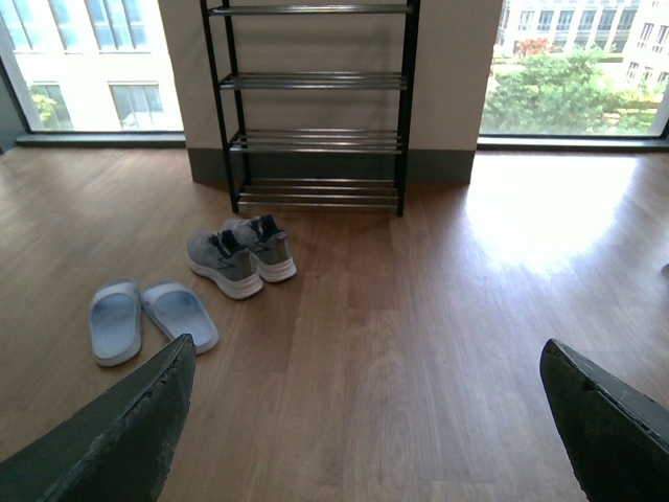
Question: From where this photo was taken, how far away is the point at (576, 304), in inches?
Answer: 35.3 inches

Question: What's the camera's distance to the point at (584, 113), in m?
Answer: 1.721 meters

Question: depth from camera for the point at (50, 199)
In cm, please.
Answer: 137.0 centimeters

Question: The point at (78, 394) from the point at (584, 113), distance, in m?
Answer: 1.979 meters

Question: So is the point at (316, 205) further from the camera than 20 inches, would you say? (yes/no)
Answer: yes

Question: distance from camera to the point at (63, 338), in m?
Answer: 0.819 meters

